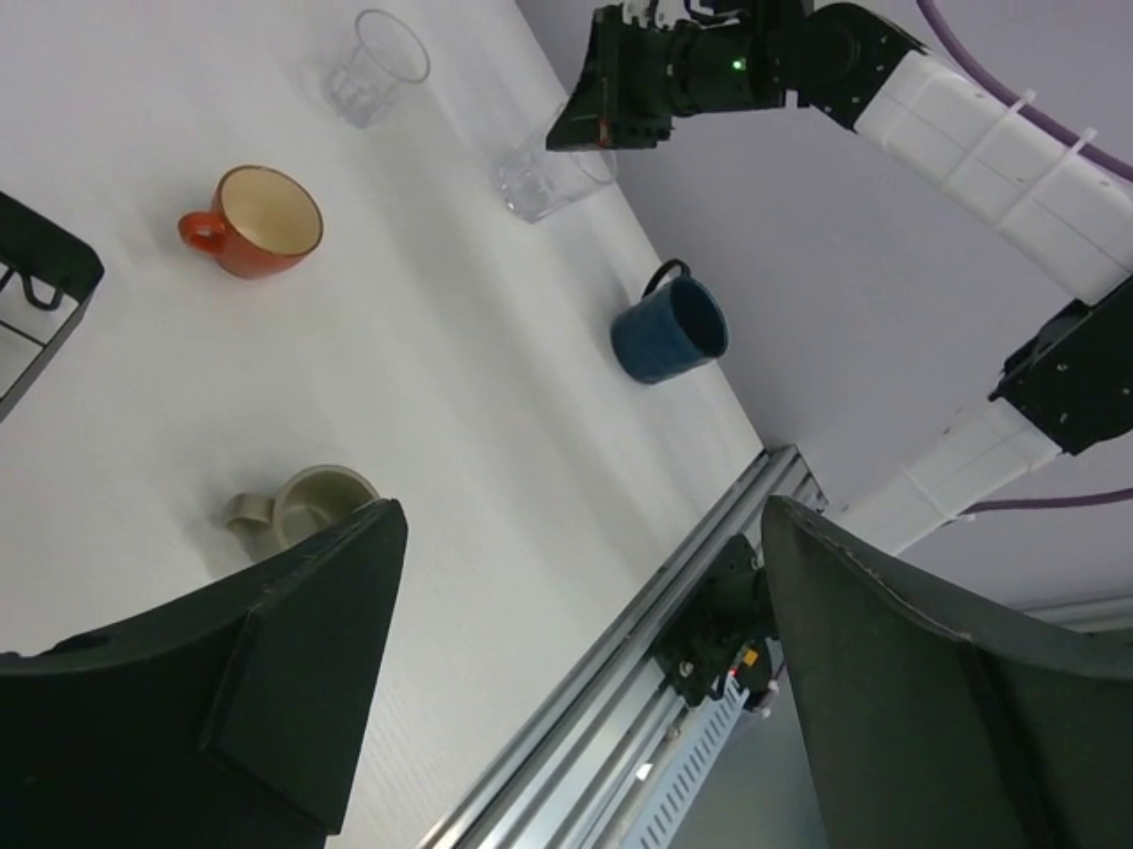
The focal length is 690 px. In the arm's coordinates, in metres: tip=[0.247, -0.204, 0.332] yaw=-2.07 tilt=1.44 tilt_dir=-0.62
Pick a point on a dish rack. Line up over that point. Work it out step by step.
Dish rack: pixel (57, 269)
Spot straight below the gripper: (187, 691)
Gap right in the image ≈ -0.124 m
Gap up in the image ≈ 0.181 m
Image right, in the arm's axes = (cos(yaw), sin(yaw)) = (cos(-2.07), sin(-2.07)) = (-0.479, -0.878)
Image up, in the arm's axes = (-sin(yaw), cos(yaw)) = (0.878, -0.479)
Move = gap right × image right + gap up × image up = -0.124 × (-0.479, -0.878) + 0.181 × (0.878, -0.479) = (0.218, 0.022) m
New position = tip + move = (0.247, -0.204) + (0.218, 0.022) = (0.465, -0.182) m
Length of the move = √(0.218² + 0.022²) = 0.219 m
Already lined up (within 0.02 m)? 0.219 ≥ 0.02, so no
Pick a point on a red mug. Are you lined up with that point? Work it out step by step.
Red mug: pixel (261, 225)
Spot straight below the gripper: (187, 691)
Gap right in the image ≈ -0.043 m, ignoring height (the point only appears right of the landing spot because of the viewpoint)
Gap up in the image ≈ 0.258 m
Image right, in the arm's axes = (cos(yaw), sin(yaw)) = (cos(-2.07), sin(-2.07)) = (-0.479, -0.878)
Image up, in the arm's axes = (-sin(yaw), cos(yaw)) = (0.878, -0.479)
Move = gap right × image right + gap up × image up = -0.043 × (-0.479, -0.878) + 0.258 × (0.878, -0.479) = (0.247, -0.086) m
New position = tip + move = (0.247, -0.204) + (0.247, -0.086) = (0.494, -0.290) m
Length of the move = √(0.247² + (-0.086)²) = 0.262 m
Lined up (within 0.02 m)? 0.262 ≥ 0.02, so no
